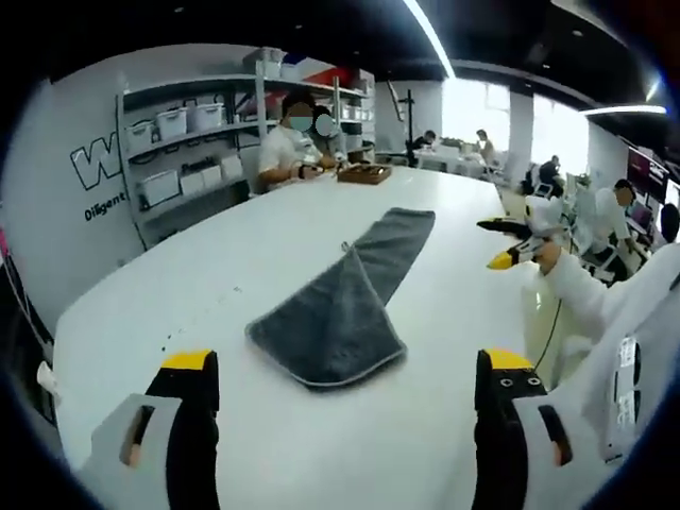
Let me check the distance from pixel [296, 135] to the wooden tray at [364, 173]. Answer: ~22.4 inches.
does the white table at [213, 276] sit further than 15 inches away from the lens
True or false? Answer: True.
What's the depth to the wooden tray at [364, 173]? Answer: ~50.0 inches.
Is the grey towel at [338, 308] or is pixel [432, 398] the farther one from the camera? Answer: The grey towel at [338, 308].
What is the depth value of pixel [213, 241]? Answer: ~27.3 inches.
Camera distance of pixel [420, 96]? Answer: ~187.8 inches.
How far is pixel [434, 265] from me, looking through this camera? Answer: ~21.0 inches.
